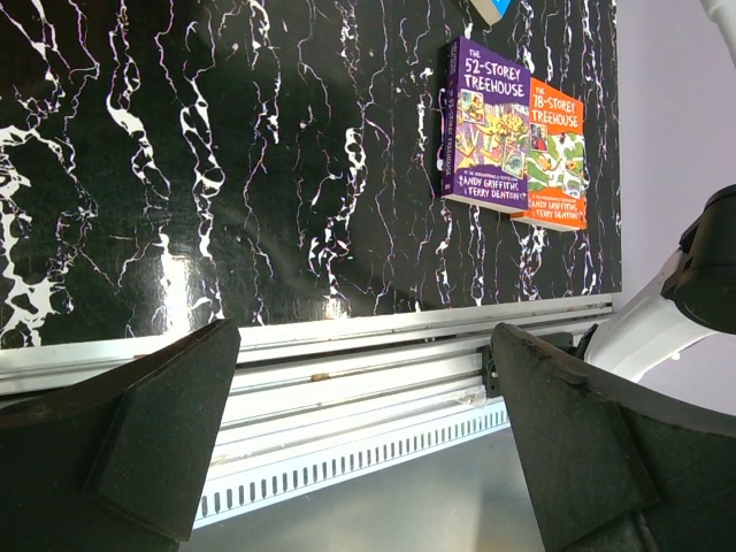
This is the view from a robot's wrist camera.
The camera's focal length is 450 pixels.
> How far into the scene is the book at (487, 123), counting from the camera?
around 56.6 cm
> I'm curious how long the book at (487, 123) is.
around 20.0 cm
